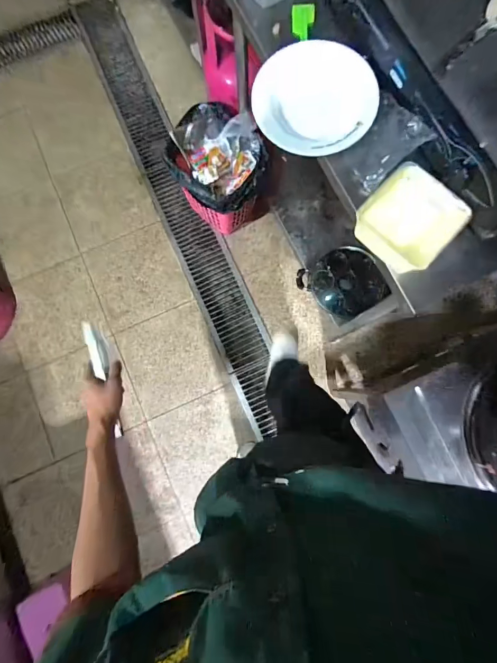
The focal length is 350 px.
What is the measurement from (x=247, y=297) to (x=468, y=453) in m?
0.987

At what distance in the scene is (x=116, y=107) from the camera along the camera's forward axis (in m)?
1.679

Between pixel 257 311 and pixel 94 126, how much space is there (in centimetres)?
121.3

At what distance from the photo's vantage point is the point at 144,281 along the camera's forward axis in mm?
1562

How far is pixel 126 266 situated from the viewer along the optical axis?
1.562 meters

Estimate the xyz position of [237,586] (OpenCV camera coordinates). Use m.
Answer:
(-0.008, 0.190, 0.259)

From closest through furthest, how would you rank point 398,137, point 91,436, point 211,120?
point 91,436 → point 398,137 → point 211,120

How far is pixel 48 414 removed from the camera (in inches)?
58.29

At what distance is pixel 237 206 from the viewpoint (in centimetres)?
125.3

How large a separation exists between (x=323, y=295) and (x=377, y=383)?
0.403 meters

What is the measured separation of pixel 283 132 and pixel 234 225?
0.852 meters

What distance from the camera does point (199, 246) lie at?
1624 mm

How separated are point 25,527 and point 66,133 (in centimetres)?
178.4

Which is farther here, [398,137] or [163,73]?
[163,73]

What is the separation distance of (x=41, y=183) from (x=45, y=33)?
81.1 cm

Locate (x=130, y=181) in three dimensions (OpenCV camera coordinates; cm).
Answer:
(-55.4, -70.3, 163.4)

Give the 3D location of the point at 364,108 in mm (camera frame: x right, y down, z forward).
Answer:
(229, -444, 692)

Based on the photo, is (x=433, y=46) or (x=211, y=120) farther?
(x=211, y=120)

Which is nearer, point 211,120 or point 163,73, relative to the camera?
point 211,120

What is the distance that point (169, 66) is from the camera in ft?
5.846

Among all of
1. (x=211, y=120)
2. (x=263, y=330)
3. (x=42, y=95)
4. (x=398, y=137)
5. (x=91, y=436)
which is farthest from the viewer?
(x=42, y=95)

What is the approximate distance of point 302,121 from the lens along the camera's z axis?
69.9cm

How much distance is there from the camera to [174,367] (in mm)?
1493
